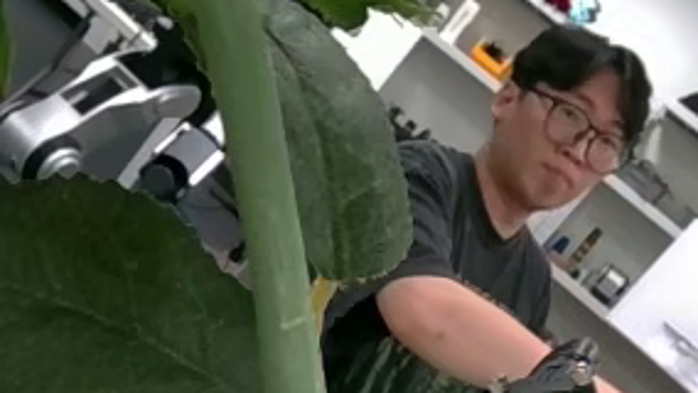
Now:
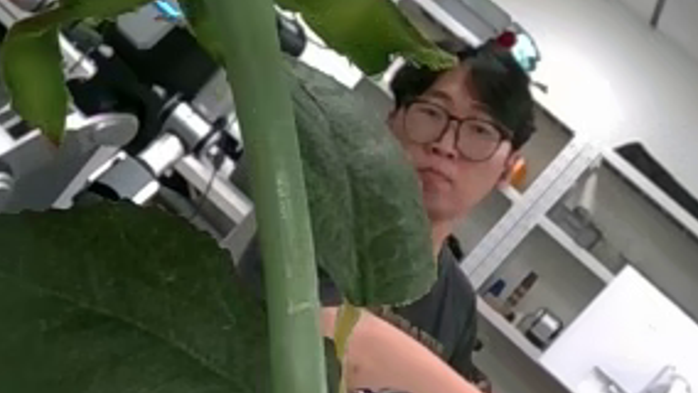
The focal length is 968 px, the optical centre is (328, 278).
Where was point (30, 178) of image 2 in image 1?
[97, 152]
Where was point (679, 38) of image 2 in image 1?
out of view
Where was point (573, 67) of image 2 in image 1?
[634, 16]
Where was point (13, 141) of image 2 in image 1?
[80, 116]
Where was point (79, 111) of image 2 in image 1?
[142, 84]
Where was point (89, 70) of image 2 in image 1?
[150, 42]
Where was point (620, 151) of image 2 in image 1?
[685, 101]
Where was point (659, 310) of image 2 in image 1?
out of view
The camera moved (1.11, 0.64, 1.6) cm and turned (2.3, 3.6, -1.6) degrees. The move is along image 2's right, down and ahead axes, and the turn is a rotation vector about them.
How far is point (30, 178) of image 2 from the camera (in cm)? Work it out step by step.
Match in image 1: (97, 152)
Lens distortion: small
Without the rotation = (97, 152) rotated by (-2.3, -3.6, 1.6) degrees = (36, 182)
Disparity in x = 36 − 30 = 6 px, too small to triangulate
Estimated depth ≈ 206.5 cm
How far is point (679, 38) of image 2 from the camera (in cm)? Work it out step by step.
Match in image 1: out of view, so can't triangulate
Estimated depth ≈ 555.3 cm
